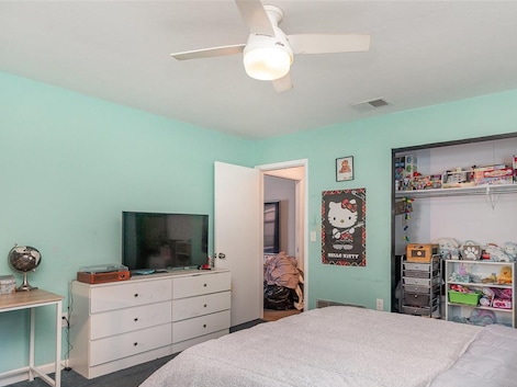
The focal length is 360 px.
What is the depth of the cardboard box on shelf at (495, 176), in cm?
318.9
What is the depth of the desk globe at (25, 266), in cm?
278.7
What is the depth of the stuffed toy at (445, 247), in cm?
364.8
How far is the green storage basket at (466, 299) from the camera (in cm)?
342.6
